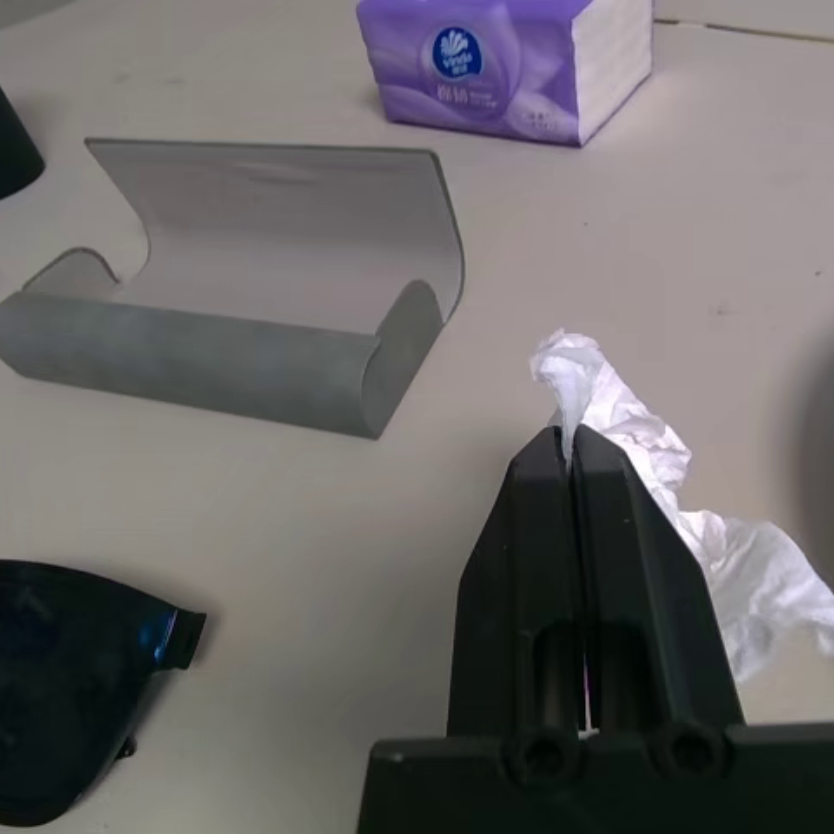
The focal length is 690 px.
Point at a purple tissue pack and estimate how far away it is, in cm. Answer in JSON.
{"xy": [539, 70], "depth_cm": 30.6}
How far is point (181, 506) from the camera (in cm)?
20.4
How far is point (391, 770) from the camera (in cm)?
6.1
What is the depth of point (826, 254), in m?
0.256
